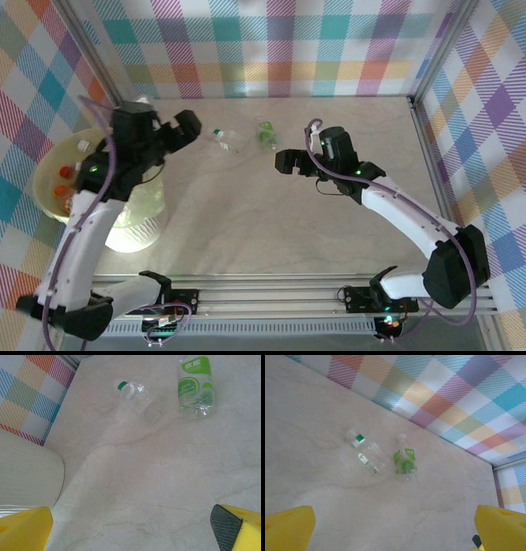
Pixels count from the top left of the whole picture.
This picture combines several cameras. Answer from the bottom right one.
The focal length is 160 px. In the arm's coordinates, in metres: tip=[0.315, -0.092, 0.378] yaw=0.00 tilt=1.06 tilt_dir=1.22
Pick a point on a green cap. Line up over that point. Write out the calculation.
Green cap: pixel (360, 438)
Spot straight below the gripper: (312, 535)
Gap right in the picture ≈ 0.069 m
Gap up in the picture ≈ 0.254 m
Picture right, in the arm's axes = (cos(yaw), sin(yaw)) = (cos(0.00), sin(0.00)) = (1.000, 0.000)
Picture up, in the arm's axes = (-sin(yaw), cos(yaw)) = (0.000, 1.000)
Move = gap right × picture right + gap up × picture up = 0.069 × (1.000, 0.000) + 0.254 × (0.000, 1.000) = (0.069, 0.254) m
Target = tip + move = (0.315, -0.092) + (0.069, 0.254) = (0.384, 0.162) m
Length of the move = √(0.069² + 0.254²) = 0.263 m
Already lined up (within 0.02 m)? 0.263 ≥ 0.02, so no
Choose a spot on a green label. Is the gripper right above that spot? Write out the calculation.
Green label: pixel (405, 462)
Spot straight below the gripper: (312, 535)
Gap right in the picture ≈ 0.224 m
Gap up in the picture ≈ 0.211 m
Picture right, in the arm's axes = (cos(yaw), sin(yaw)) = (cos(0.00), sin(0.00)) = (1.000, 0.000)
Picture up, in the arm's axes = (-sin(yaw), cos(yaw)) = (0.000, 1.000)
Move = gap right × picture right + gap up × picture up = 0.224 × (1.000, 0.000) + 0.211 × (0.000, 1.000) = (0.224, 0.211) m
Target = tip + move = (0.315, -0.092) + (0.224, 0.211) = (0.539, 0.119) m
Length of the move = √(0.224² + 0.211²) = 0.308 m
Lined up (within 0.02 m)? 0.308 ≥ 0.02, so no
